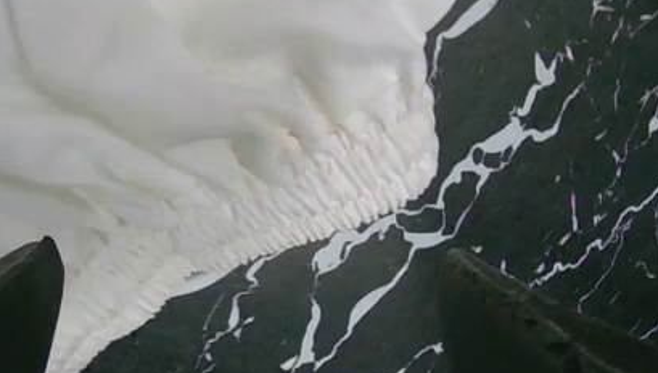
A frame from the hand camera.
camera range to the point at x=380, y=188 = 206 millimetres
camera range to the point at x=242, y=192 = 194 millimetres
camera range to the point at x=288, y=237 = 213 millimetres
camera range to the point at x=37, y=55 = 150 millimetres
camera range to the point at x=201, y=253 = 215 millimetres
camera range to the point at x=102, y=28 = 151 millimetres
